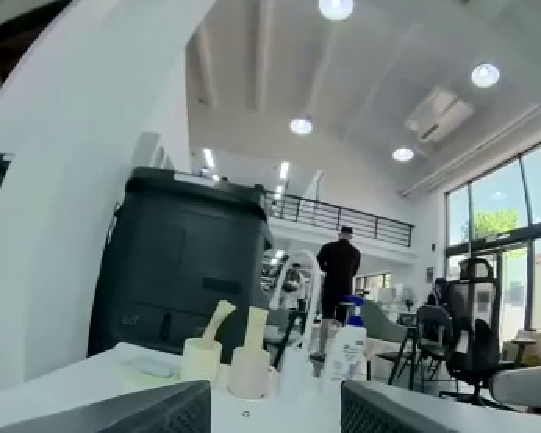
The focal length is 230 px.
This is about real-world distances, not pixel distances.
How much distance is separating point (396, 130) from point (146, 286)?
689.1 centimetres

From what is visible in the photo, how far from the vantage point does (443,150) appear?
5485mm

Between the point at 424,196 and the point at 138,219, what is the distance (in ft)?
25.625

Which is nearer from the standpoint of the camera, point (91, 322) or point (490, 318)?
point (91, 322)

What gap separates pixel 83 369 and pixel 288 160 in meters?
6.374

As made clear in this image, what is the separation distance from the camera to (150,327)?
2.013ft

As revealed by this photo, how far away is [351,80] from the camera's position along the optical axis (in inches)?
201.30

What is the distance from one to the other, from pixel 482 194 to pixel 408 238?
2408 millimetres

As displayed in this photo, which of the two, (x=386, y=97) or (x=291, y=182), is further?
(x=291, y=182)

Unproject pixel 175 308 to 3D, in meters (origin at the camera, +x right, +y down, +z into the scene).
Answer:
(-0.289, 0.269, 0.646)

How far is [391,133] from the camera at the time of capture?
599.1 cm

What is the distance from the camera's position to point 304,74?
5384 millimetres

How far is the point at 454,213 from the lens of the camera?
18.755 feet

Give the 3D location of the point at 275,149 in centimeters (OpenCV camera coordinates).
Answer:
(14.0, -180.2, 636.6)

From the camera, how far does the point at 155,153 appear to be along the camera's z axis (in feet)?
6.480

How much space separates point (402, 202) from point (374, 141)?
1989 mm

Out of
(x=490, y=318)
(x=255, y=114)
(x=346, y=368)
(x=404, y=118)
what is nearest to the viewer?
(x=346, y=368)

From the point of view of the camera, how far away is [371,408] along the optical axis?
0.056 m

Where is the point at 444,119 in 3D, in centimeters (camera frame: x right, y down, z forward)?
(400.6, -245.8, 477.6)

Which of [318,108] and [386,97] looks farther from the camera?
[318,108]

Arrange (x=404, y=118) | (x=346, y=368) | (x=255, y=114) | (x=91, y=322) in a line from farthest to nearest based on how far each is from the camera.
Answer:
1. (x=255, y=114)
2. (x=404, y=118)
3. (x=91, y=322)
4. (x=346, y=368)

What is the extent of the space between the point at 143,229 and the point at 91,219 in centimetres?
17.5

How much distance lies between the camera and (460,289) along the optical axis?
4.580 ft
